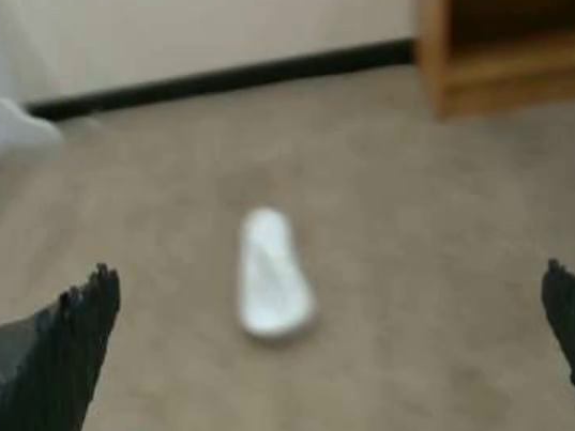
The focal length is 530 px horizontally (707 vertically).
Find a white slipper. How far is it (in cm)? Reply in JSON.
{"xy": [275, 295], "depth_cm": 77.7}
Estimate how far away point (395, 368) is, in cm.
68.7
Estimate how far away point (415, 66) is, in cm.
137.5
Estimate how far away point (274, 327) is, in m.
0.73
